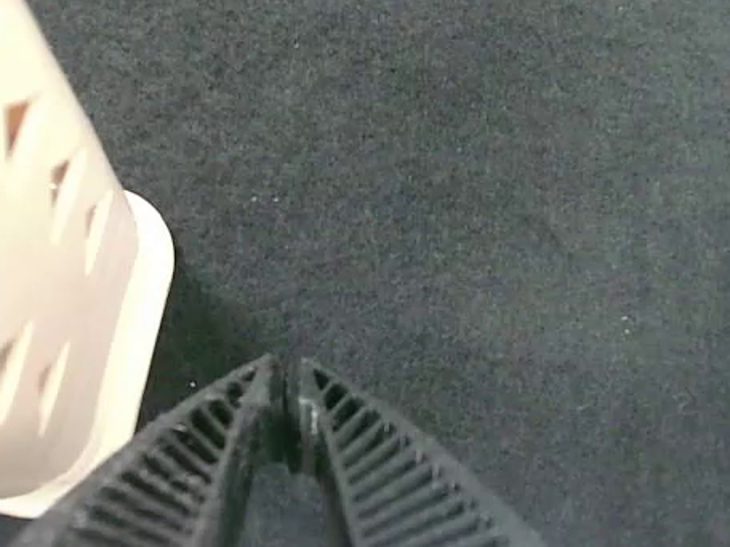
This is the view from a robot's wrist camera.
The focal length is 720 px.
<question>Is point (625, 227) out past 10 centimetres from the camera?</question>
<answer>yes</answer>
<question>Determine whether point (375, 288) is located at a distance greater than 9.4 centimetres from the camera.</question>
<answer>yes</answer>
<question>How far from point (455, 184) is point (705, 482)? [centimeters] A rough figure will do.</question>
<answer>9</answer>
